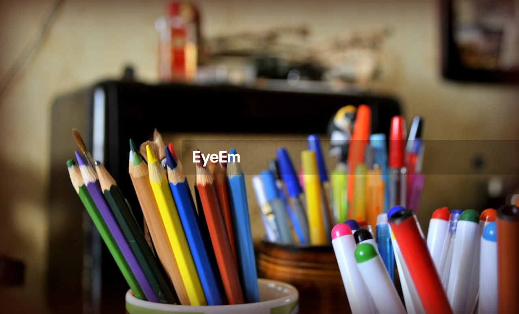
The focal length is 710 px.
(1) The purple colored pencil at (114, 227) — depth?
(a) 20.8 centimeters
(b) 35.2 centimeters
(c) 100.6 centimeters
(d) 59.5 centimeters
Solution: b
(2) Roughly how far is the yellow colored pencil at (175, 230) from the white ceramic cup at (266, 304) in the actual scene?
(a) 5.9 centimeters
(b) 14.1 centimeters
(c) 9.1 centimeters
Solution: a
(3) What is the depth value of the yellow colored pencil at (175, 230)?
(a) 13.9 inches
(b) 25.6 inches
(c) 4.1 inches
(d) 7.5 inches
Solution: a
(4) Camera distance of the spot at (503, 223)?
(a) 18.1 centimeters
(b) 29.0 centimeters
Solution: b
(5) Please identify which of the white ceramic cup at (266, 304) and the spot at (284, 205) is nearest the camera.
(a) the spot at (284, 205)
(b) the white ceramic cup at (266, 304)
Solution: b
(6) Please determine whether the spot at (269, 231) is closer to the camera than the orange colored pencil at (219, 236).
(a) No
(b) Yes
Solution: a
